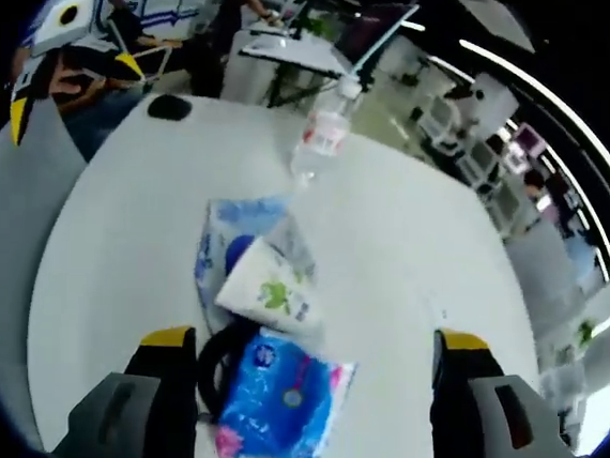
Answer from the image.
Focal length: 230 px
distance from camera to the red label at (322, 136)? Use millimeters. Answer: 298 mm
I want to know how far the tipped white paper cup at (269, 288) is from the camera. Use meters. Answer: 0.170 m
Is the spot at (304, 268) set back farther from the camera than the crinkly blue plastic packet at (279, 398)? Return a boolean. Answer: true
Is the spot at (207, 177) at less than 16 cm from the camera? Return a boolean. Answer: false
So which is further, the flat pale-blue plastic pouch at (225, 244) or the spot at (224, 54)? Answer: the spot at (224, 54)
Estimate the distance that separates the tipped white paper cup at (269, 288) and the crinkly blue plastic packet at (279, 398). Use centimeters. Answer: 9.2 cm
